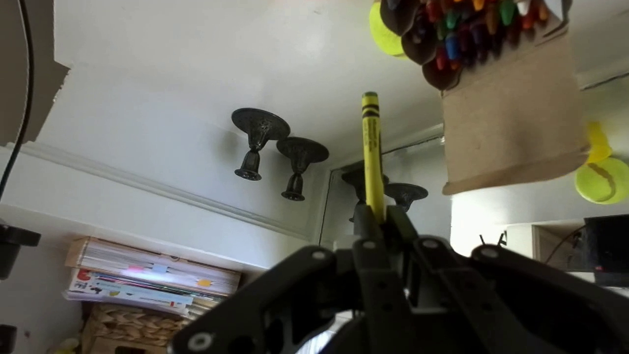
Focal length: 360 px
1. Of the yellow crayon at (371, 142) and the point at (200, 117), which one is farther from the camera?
point at (200, 117)
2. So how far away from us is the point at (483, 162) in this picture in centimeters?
18.9
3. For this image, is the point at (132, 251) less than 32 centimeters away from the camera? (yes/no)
No.
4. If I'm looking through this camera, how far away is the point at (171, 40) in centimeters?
41.7
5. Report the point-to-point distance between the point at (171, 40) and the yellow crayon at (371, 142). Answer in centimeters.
34.2
